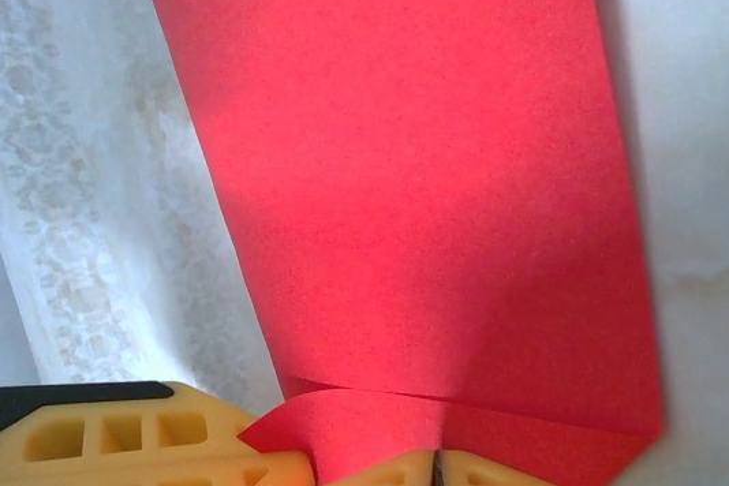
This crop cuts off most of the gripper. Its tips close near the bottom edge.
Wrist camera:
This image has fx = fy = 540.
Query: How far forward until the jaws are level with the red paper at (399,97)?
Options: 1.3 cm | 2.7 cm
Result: 1.3 cm
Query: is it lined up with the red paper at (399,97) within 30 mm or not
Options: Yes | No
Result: No
